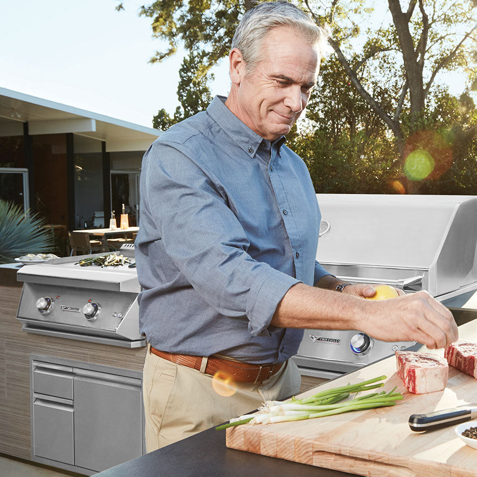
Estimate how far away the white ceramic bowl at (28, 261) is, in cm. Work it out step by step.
Edge pixels: (15, 259), (46, 260)
Real size ~ 17.1 cm
Apparent size = sqrt((46 - 15)**2 + (260 - 259)**2) = 31 px
Focal length ~ 610 px
Distance = focal length * real size / apparent size = 610 * 17.1 / 31 = 336.5 cm
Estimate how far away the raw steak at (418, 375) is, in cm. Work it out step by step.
Edge pixels: (397, 372), (448, 372)
Real size ~ 11.7 cm
Apparent size = 448 - 397 = 51 px
Distance = focal length * real size / apparent size = 610 * 11.7 / 51 = 139.9 cm
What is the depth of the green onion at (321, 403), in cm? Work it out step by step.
Edge pixels: (217, 426), (402, 397)
Real size ~ 37.4 cm
Apparent size = sqrt((402 - 217)**2 + (426 - 397)**2) = 187 px
Distance = focal length * real size / apparent size = 610 * 37.4 / 187 = 122.0 cm
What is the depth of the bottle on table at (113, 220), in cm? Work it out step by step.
Edge pixels: (113, 210), (113, 230)
Real size ~ 36.2 cm
Apparent size = 230 - 210 = 20 px
Distance = focal length * real size / apparent size = 610 * 36.2 / 20 = 1104.1 cm
